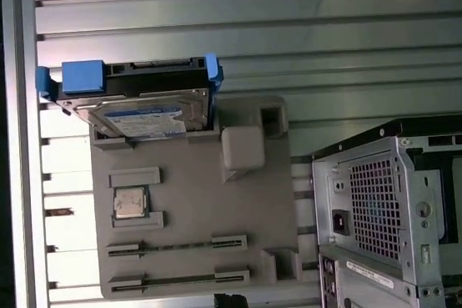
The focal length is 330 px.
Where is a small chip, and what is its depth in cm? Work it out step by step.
Location: (128, 202)
Opposite edges: (113, 204), (148, 201)
Size in pixels = √((148 - 113)² + (204 - 201)²) = 35 px
True size ≈ 3.7 cm
Depth = focal length × true size / size in pixels = 330 × 3.7 / 35 = 34.9 cm
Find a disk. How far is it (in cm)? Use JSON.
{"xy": [148, 118], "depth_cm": 26.8}
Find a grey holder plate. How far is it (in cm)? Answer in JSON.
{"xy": [193, 218], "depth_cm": 35.9}
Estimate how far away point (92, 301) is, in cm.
36.1
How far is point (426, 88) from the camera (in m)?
0.38
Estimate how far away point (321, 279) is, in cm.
35.4
